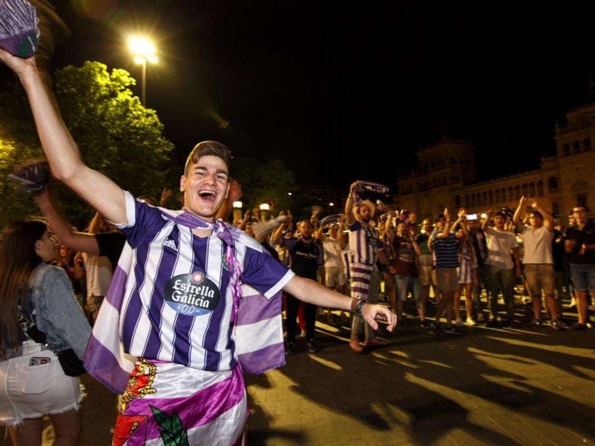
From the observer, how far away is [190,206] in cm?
221

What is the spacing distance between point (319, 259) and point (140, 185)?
16.2m

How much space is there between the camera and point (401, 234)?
10197mm

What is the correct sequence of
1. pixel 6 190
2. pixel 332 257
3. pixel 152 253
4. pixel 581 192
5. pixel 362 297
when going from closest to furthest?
pixel 152 253, pixel 362 297, pixel 332 257, pixel 6 190, pixel 581 192

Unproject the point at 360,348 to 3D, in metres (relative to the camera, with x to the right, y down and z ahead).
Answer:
(1.14, 2.26, 7.38)

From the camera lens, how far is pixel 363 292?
7494mm

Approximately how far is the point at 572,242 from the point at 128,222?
29.4 feet

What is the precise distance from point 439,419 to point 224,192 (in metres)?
3.63

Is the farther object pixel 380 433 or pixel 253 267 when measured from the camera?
pixel 380 433

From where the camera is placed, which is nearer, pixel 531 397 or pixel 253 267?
pixel 253 267

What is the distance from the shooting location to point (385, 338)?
8434mm

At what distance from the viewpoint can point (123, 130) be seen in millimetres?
22698

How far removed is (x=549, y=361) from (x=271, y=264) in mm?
5777

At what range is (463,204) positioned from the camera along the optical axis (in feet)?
255

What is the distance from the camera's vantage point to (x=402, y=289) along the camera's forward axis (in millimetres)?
9656

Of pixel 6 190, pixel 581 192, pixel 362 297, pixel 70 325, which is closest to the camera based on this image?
pixel 70 325

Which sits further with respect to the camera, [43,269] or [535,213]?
[535,213]

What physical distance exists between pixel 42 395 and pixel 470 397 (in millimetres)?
4425

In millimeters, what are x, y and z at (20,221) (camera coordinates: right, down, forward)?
(-2144, -12, 3325)

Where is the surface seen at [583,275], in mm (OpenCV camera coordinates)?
(5820, 1073, 8069)

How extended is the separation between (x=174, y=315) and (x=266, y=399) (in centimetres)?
385

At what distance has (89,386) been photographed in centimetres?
661

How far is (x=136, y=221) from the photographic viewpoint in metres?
2.03
